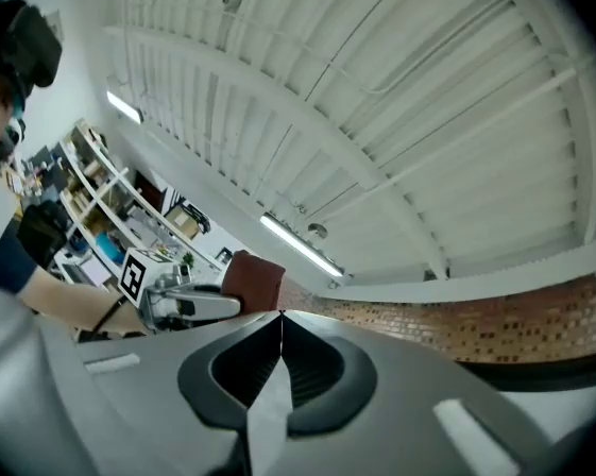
Seen from the camera, the spot at (405, 232) lies at a depth of 120 cm.
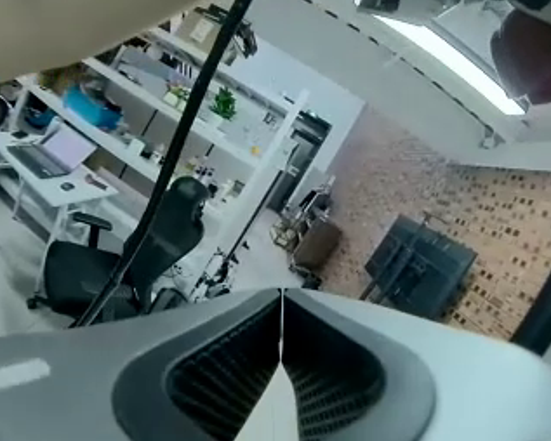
Seen from the camera, the spot at (131, 148) lies at a depth of 157 cm.
